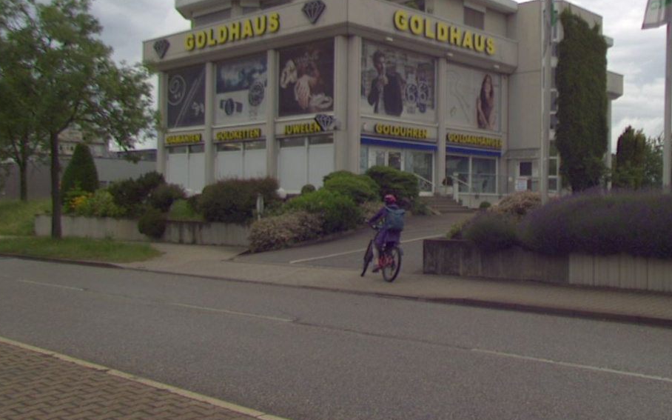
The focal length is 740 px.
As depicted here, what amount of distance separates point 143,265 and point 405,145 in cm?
1752

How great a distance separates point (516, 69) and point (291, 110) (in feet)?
44.9

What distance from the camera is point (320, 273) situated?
1706cm

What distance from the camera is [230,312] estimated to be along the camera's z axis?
1082 cm

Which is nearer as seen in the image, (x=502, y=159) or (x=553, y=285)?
(x=553, y=285)

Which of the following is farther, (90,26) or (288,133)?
(288,133)

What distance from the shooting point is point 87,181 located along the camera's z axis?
43.7 m

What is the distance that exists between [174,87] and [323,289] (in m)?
31.7

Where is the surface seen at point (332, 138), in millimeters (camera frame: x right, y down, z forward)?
(-79, -3196, 33937)

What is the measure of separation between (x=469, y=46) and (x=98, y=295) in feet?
92.4

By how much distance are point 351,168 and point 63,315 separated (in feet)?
75.0

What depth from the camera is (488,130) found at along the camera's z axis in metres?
40.6

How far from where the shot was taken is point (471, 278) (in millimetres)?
14363

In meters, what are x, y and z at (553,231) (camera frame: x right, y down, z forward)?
(3.84, 0.38, 12.71)

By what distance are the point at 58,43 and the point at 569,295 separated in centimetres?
1853

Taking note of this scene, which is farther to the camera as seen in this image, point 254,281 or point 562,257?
point 254,281

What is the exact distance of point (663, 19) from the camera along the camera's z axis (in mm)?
12564

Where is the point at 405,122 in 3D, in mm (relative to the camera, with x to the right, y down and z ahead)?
(3461, -4148, 35775)

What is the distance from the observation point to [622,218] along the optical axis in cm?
1205

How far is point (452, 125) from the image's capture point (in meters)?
38.3

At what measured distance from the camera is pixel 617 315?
9.87 meters

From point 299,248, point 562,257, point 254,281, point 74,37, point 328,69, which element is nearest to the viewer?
point 562,257

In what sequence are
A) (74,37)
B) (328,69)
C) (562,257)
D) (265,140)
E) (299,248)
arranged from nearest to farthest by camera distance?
(562,257) < (299,248) < (74,37) < (328,69) < (265,140)
